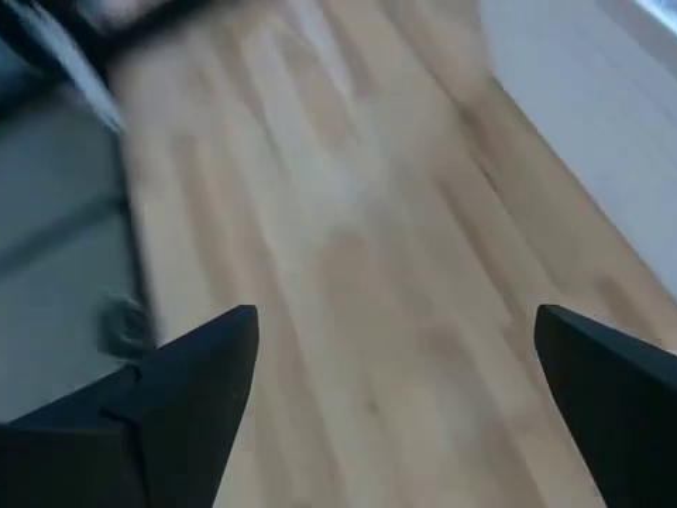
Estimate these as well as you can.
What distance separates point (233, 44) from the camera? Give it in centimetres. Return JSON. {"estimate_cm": 59.9}
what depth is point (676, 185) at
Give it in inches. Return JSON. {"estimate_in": 9.6}
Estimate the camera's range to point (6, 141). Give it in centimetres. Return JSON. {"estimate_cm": 67.1}
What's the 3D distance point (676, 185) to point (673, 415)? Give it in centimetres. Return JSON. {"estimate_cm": 23.6}
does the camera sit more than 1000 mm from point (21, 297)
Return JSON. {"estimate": false}
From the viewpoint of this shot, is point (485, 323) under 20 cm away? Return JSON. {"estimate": false}
